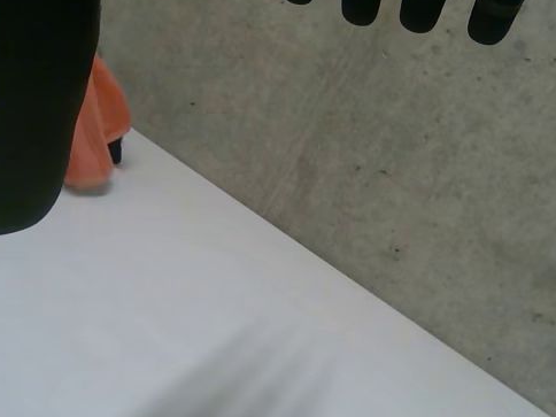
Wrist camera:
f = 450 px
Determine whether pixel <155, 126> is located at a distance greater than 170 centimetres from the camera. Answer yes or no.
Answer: no
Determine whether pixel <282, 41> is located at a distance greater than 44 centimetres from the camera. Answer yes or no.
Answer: yes
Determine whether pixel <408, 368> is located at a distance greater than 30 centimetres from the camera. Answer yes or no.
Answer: yes
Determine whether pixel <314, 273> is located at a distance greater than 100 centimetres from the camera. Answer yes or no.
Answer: no
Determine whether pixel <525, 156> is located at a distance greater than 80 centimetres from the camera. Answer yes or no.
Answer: no
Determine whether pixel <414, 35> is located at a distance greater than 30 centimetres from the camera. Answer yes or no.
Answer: yes
